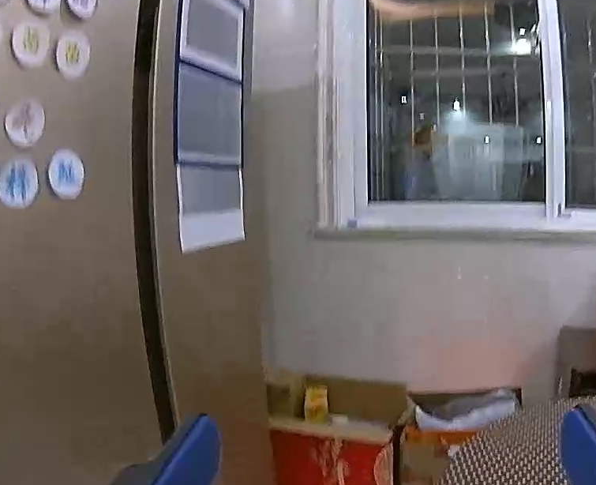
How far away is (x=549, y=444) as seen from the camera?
22.36 inches

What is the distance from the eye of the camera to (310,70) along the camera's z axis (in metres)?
1.648

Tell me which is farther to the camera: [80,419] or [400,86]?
[400,86]

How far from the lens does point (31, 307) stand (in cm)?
66.6

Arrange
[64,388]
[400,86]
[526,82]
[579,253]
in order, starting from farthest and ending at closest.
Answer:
[400,86] > [526,82] > [579,253] > [64,388]

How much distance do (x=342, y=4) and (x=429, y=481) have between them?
1615 millimetres

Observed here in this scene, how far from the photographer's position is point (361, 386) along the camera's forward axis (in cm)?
163.9

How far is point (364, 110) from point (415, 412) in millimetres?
1048

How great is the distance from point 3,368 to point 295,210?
1.215m

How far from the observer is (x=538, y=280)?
4.521 feet

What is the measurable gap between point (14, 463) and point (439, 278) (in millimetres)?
1300

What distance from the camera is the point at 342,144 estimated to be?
64.53 inches

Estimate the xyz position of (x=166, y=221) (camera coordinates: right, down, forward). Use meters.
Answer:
(-0.270, -0.045, 0.971)

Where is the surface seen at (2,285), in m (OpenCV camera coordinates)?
(-0.438, 0.052, 0.619)

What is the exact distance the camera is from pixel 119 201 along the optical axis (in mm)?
855

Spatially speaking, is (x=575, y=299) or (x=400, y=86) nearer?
(x=575, y=299)

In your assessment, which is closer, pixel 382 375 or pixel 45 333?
pixel 45 333

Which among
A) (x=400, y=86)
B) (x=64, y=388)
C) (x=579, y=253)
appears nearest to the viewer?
(x=64, y=388)

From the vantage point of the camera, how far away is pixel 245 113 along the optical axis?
1267mm

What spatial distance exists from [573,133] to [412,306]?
79.3 cm

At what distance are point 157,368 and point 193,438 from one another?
3.089ft

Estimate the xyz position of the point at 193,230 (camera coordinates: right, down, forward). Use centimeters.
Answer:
(-23.4, -2.9, 106.7)

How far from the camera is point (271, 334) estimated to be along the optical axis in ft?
5.863
